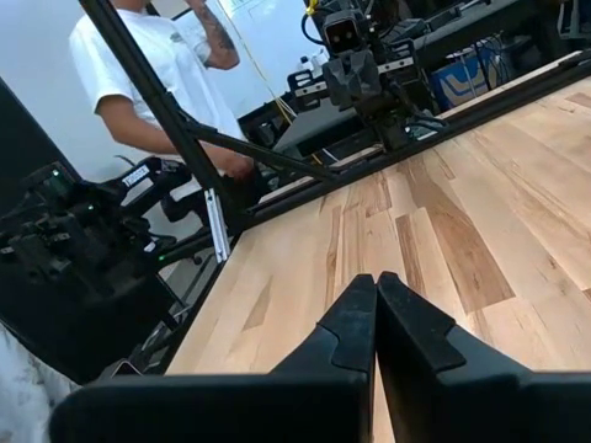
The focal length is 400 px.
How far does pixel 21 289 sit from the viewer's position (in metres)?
2.22

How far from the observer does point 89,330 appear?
7.973 ft

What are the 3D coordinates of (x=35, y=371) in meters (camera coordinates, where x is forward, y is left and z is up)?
(2.119, 1.277, -0.739)

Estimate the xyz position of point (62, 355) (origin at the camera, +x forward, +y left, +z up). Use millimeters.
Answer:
(2300, 1250, -722)

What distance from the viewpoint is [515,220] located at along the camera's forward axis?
398mm

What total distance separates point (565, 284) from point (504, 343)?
73 millimetres

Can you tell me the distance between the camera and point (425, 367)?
0.197 feet

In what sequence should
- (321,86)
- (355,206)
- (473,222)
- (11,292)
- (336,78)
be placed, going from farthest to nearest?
(11,292) > (355,206) > (321,86) > (336,78) > (473,222)

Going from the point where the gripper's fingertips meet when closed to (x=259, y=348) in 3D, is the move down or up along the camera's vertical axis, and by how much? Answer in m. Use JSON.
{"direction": "down", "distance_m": 0.119}

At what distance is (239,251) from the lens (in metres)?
0.75

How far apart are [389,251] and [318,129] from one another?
2.197 ft

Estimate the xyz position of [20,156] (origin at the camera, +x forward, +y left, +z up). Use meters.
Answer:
(2.652, 1.678, 0.397)

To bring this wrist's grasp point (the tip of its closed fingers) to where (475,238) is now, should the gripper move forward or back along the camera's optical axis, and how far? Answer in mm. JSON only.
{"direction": "forward", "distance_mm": 302}

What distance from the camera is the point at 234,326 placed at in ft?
1.69

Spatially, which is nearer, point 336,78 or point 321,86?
point 336,78

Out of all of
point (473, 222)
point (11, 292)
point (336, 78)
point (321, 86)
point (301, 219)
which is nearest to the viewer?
point (473, 222)

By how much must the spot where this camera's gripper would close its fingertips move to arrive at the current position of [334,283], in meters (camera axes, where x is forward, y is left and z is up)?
(0.371, -0.025, -0.055)

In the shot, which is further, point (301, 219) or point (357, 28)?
point (301, 219)

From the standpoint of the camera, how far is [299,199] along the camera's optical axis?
0.80m

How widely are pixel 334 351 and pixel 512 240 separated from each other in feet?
1.22

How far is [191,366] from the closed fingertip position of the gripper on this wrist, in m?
0.43

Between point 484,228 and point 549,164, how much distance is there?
13.6cm

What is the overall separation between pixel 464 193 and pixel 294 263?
0.25 m

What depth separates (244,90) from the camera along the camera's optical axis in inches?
133.29

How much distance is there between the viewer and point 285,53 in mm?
3172

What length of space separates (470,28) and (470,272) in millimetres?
773

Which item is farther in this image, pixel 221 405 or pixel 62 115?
pixel 62 115
